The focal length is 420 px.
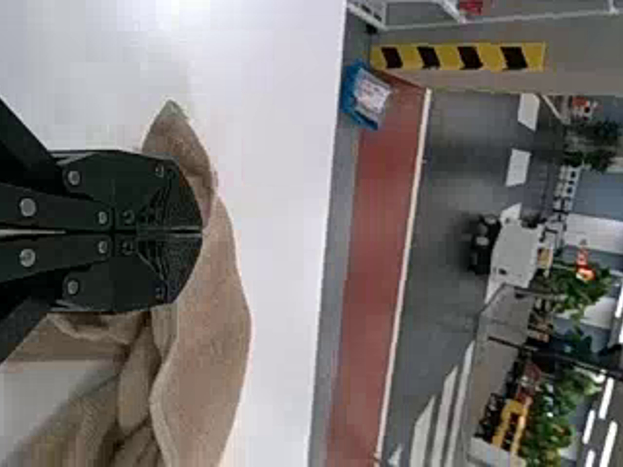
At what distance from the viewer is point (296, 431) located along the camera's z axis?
0.539 m

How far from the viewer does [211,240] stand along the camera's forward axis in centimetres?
33.6

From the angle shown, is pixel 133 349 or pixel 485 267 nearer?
pixel 133 349

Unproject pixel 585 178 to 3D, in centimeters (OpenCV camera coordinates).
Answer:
(837.2, -170.3, 1223.8)

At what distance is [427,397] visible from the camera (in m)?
4.398

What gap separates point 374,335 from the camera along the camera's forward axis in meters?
2.870

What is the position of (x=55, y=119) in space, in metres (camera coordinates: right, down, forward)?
(-0.148, -0.066, 0.255)

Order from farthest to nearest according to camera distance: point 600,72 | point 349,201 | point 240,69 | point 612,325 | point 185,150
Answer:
point 612,325
point 349,201
point 600,72
point 240,69
point 185,150

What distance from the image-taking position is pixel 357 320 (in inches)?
101.42

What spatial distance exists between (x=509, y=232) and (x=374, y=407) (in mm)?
2658

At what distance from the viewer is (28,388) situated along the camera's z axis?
272 mm

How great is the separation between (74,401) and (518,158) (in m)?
7.089

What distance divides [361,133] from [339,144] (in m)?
0.223

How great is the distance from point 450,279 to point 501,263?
2.431ft

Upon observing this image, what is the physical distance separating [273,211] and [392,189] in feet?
7.564

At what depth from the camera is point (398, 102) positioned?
97.28 inches

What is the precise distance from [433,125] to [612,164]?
1197.6 centimetres

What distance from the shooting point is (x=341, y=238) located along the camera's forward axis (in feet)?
7.286

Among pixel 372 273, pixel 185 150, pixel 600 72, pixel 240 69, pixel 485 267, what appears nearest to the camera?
pixel 185 150

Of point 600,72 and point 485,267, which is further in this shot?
point 485,267

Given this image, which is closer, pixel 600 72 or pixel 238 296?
pixel 238 296

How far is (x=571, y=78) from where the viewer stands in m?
1.776

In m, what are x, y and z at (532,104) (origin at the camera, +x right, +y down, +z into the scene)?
(3.591, -2.109, 6.563)
